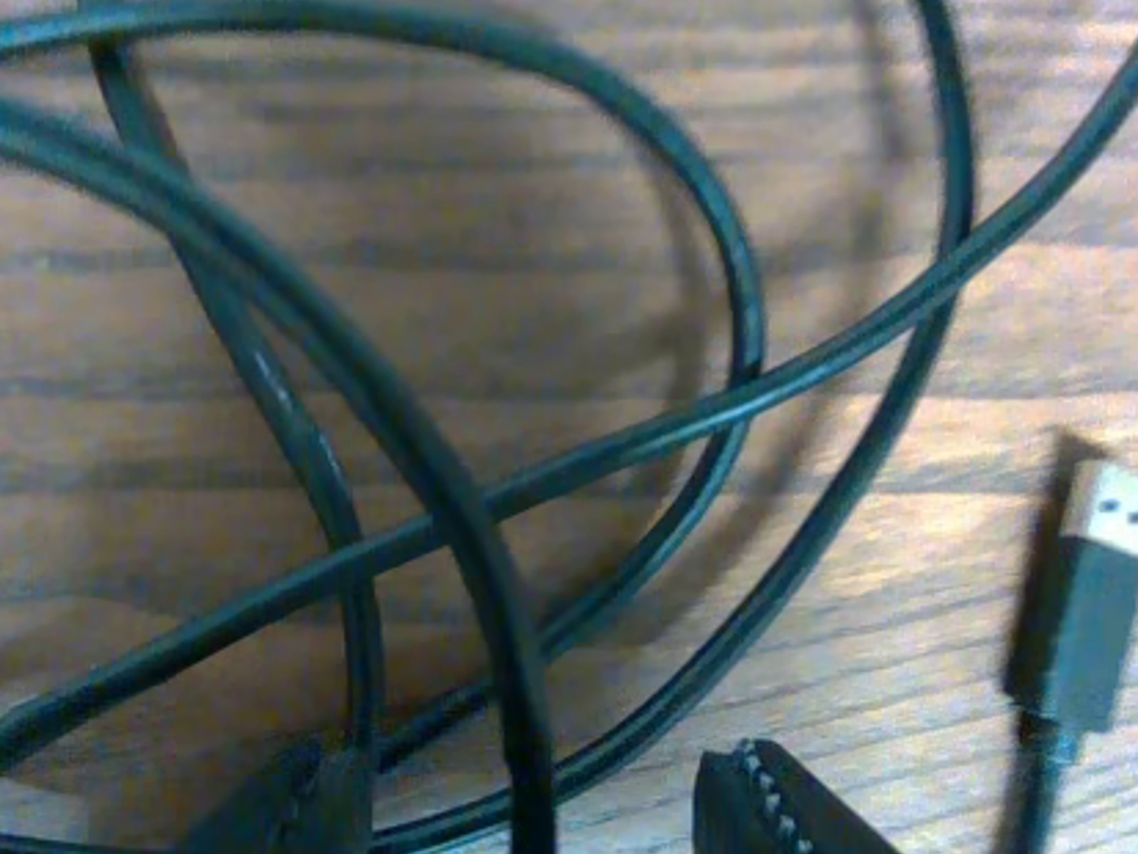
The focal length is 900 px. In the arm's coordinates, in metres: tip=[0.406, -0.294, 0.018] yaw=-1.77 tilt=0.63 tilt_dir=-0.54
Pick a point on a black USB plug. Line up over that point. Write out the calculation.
Black USB plug: at (1076, 626)
Going straight down, the gripper lands at: (483, 753)
Offset right in the image ≈ 0.087 m
Offset up in the image ≈ 0.017 m
Image right, in the arm's axes = (cos(yaw), sin(yaw)) = (cos(-1.77), sin(-1.77)) = (-0.198, -0.980)
Image up, in the arm's axes = (-sin(yaw), cos(yaw)) = (0.980, -0.198)
Move = offset right × image right + offset up × image up = 0.087 × (-0.198, -0.980) + 0.017 × (0.980, -0.198) = (-0.001, -0.089) m
Target = tip + move = (0.406, -0.294) + (-0.001, -0.089) = (0.405, -0.383) m
Length of the move = √((-0.001)² + (-0.089)²) = 0.089 m
Lined up before moving (within 0.02 m)? 0.089 ≥ 0.02, so no
